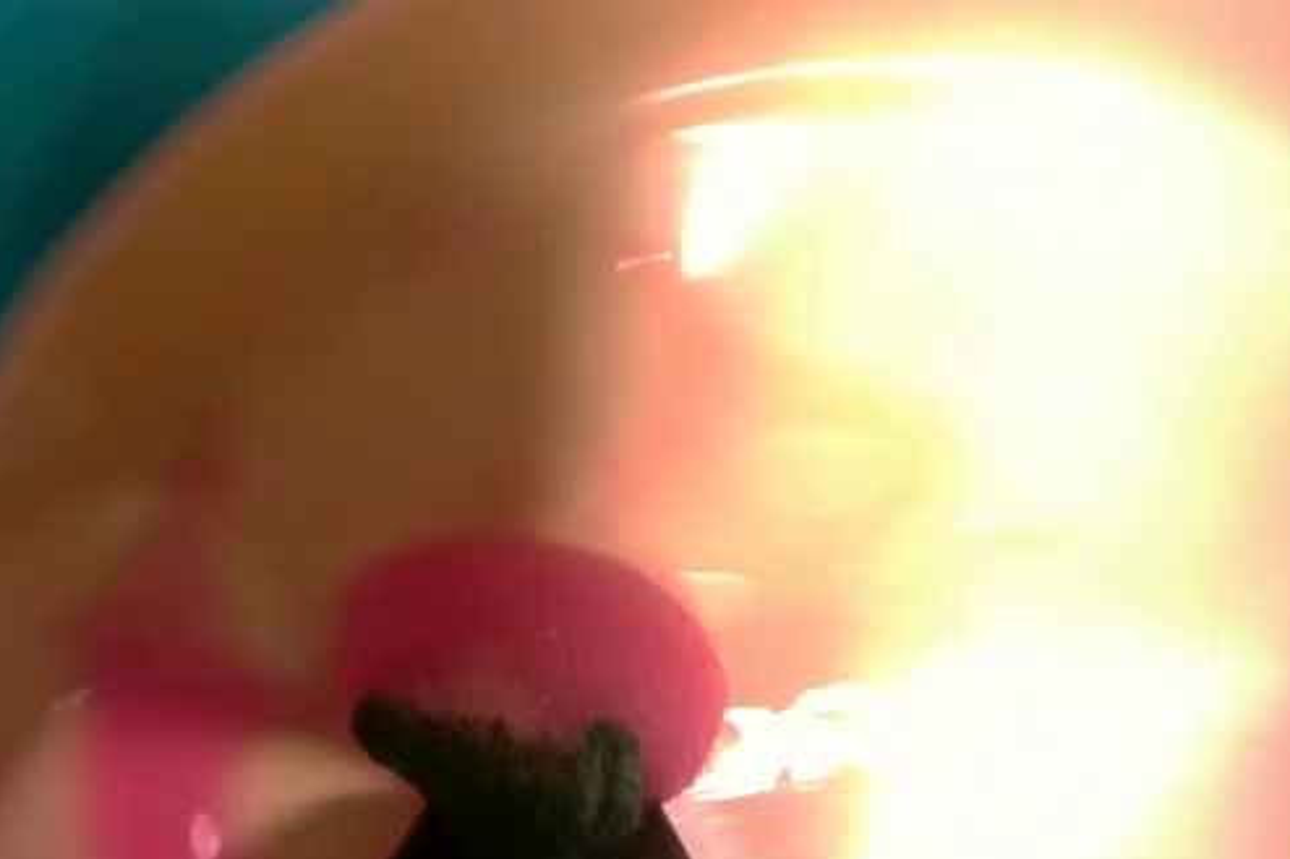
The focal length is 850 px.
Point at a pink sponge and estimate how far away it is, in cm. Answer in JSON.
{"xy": [510, 627], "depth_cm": 8.4}
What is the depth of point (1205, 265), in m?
0.08
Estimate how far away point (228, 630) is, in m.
0.09
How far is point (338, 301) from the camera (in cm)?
8.1
